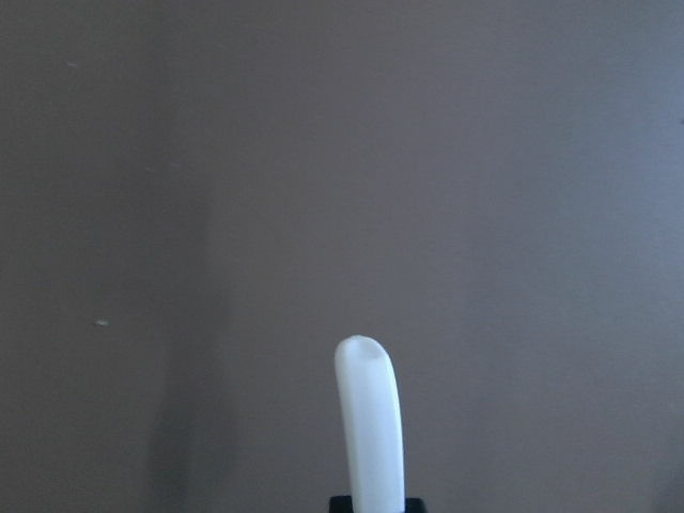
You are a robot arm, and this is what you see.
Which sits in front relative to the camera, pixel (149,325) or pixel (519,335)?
pixel (149,325)

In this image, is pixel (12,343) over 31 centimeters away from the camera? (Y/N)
N

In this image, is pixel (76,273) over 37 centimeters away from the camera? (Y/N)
N

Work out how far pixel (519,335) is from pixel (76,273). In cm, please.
21.7 centimeters

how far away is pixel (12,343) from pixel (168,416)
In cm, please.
7.2 centimeters

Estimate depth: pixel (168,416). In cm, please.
22.4 centimeters

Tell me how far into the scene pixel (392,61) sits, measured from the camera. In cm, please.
24.1 centimeters

